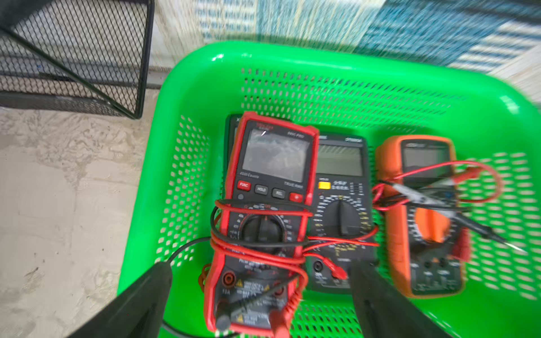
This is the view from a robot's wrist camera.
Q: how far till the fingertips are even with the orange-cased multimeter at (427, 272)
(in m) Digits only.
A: 0.065
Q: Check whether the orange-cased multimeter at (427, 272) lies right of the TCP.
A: yes
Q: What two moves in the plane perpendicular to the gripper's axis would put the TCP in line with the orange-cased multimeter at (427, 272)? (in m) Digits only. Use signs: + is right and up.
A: [0.173, -0.096]
